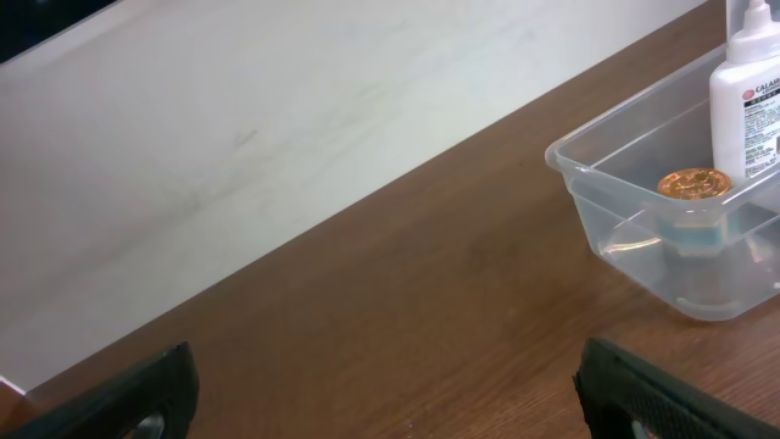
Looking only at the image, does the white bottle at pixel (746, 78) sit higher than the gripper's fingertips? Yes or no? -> Yes.
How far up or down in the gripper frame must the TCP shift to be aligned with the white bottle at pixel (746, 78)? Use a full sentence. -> The TCP, moving up or down in the tool frame to center on the white bottle at pixel (746, 78), needs to go 4.2 cm up.
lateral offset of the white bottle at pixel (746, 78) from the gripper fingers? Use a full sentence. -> The arm's lateral step to align the jaws with the white bottle at pixel (746, 78) is 23.5 cm right.
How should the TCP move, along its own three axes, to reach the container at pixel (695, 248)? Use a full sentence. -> Measured from the fingertips in the tool frame, the container at pixel (695, 248) lies 16.5 cm right, 3.4 cm down and 11.3 cm forward.
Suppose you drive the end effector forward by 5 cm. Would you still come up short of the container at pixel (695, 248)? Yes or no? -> Yes
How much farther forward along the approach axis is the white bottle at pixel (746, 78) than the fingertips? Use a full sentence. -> Along where the gripper points, the separation between its tips and the white bottle at pixel (746, 78) is 20.4 cm.
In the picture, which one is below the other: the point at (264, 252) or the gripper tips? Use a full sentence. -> In the picture, the gripper tips are below the point at (264, 252).
